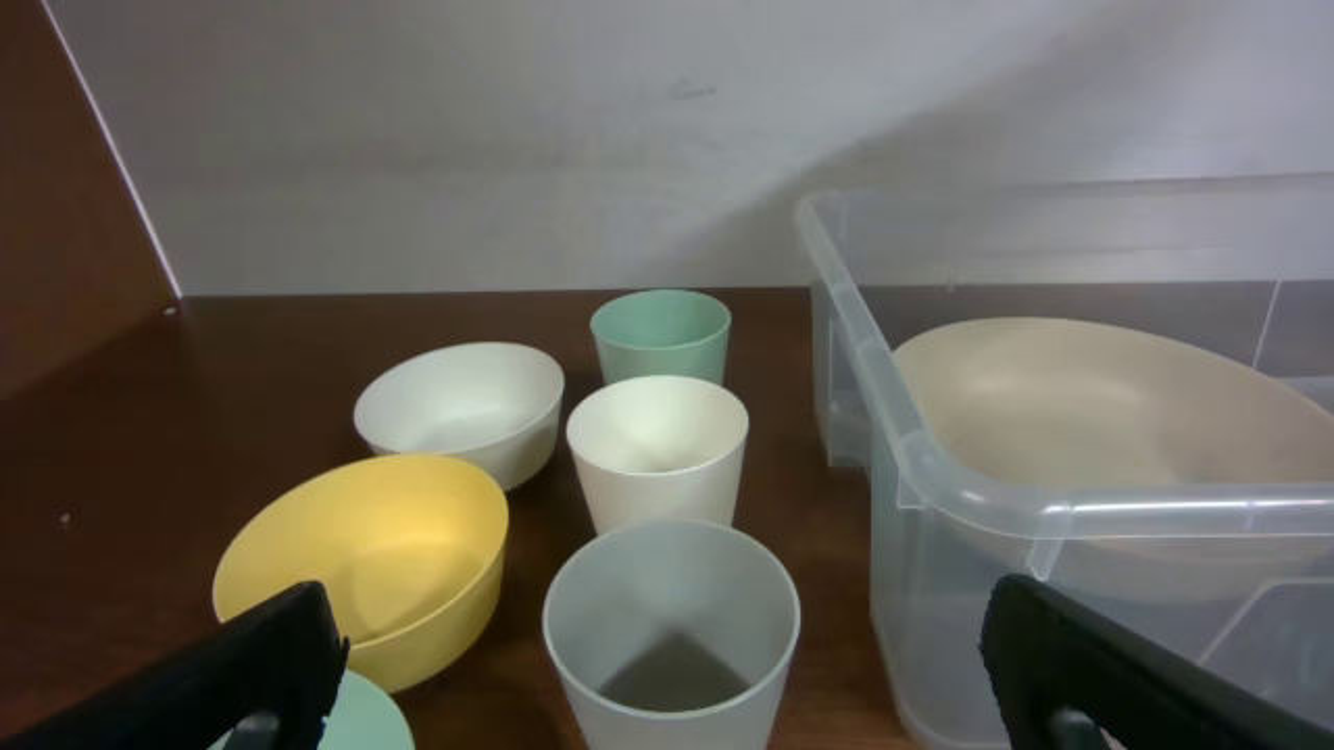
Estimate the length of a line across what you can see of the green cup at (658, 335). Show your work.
Physical span: about 7.6 cm
Endpoints: (594, 335), (726, 337)
Apparent span = sqrt((726 - 594)^2 + (337 - 335)^2) = 132 px
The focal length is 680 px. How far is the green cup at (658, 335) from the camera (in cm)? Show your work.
Distance = focal length * physical span / apparent span = 680 * 7.6 / 132 = 39.2 cm
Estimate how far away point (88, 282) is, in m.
0.592
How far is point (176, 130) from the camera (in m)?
0.602
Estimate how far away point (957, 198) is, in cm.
38.2
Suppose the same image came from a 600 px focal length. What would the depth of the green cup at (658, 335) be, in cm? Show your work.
Distance = focal length * physical span / apparent span = 600 * 7.6 / 132 = 34.5 cm
